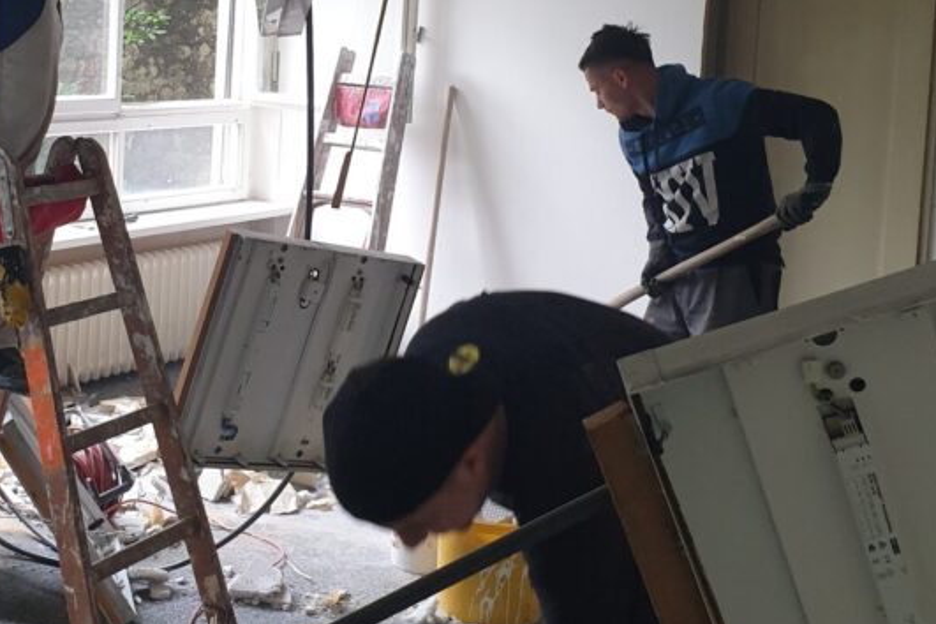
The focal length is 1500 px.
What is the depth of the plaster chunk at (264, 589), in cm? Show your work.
Opposite edges: (229, 594), (291, 590)
Real size ≈ 17.0 cm
Apparent size = √((291 - 229)² + (594 - 590)²) = 62 px
Distance from the camera = focal length · real size / apparent size = 1500 · 17.0 / 62 = 411.3 cm
